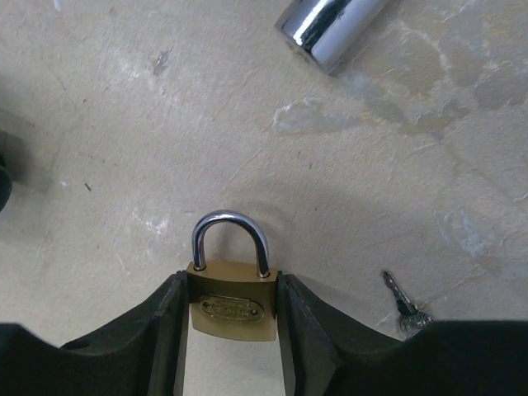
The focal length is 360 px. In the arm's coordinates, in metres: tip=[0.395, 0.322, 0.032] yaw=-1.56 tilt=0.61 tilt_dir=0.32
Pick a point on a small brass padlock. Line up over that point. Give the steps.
Small brass padlock: at (232, 288)
Spot straight below the gripper: (234, 290)
Gap right in the image ≈ 0.001 m
Gap up in the image ≈ 0.004 m
Image right, in the arm's axes = (cos(yaw), sin(yaw)) = (cos(-1.56), sin(-1.56)) = (0.011, -1.000)
Image up, in the arm's axes = (-sin(yaw), cos(yaw)) = (1.000, 0.011)
Move = gap right · image right + gap up · image up = 0.001 · (0.011, -1.000) + 0.004 · (1.000, 0.011) = (0.004, -0.001) m
Target = tip + move = (0.395, 0.322) + (0.004, -0.001) = (0.399, 0.321) m
Distance to move = √(0.004² + (-0.001)²) = 0.004 m
Already lined up (within 0.02 m)? 0.004 < 0.02, so yes
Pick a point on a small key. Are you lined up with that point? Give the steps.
Small key: at (414, 319)
Spot straight below the gripper: (234, 290)
Gap right in the image ≈ 0.074 m
Gap up in the image ≈ -0.014 m
Image right, in the arm's axes = (cos(yaw), sin(yaw)) = (cos(-1.56), sin(-1.56)) = (0.011, -1.000)
Image up, in the arm's axes = (-sin(yaw), cos(yaw)) = (1.000, 0.011)
Move = gap right · image right + gap up · image up = 0.074 · (0.011, -1.000) + (-0.014) · (1.000, 0.011) = (-0.013, -0.074) m
Target = tip + move = (0.395, 0.322) + (-0.013, -0.074) = (0.382, 0.248) m
Distance to move = √((-0.013)² + (-0.074)²) = 0.075 m
Lined up (within 0.02 m)? 0.075 ≥ 0.02, so no
